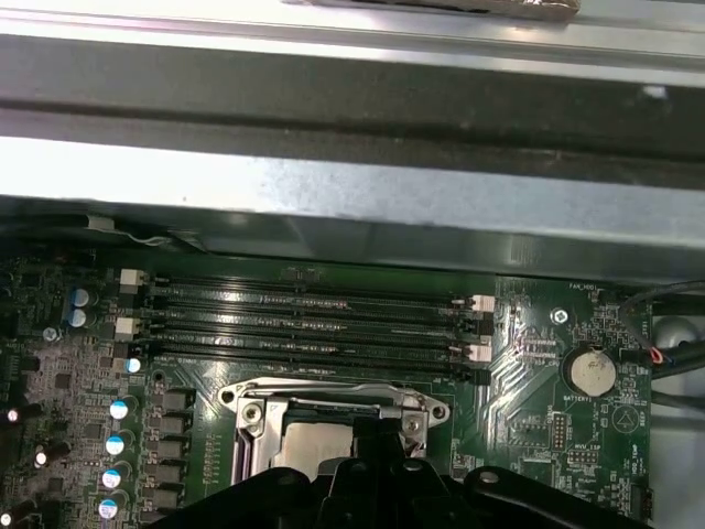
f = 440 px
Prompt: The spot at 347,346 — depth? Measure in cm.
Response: 19.4 centimeters

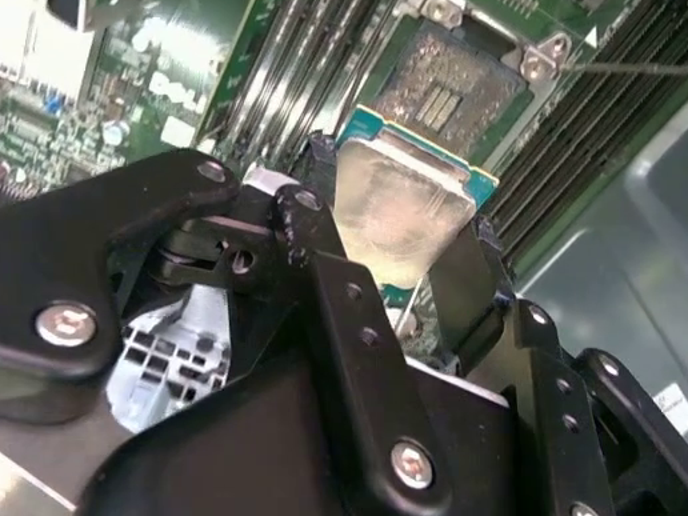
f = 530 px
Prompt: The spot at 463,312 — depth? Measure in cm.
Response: 13.4 centimeters

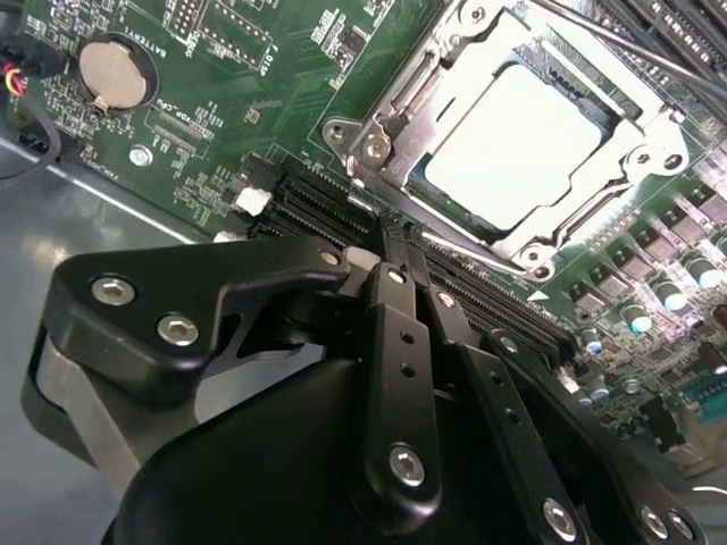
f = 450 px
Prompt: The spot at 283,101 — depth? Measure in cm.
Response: 14.2 centimeters

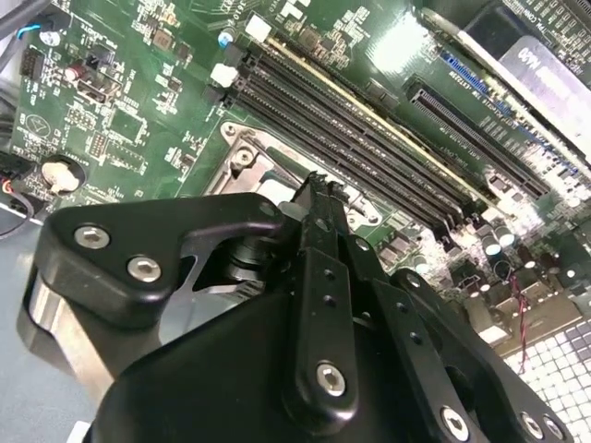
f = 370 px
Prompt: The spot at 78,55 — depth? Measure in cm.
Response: 16.6 centimeters

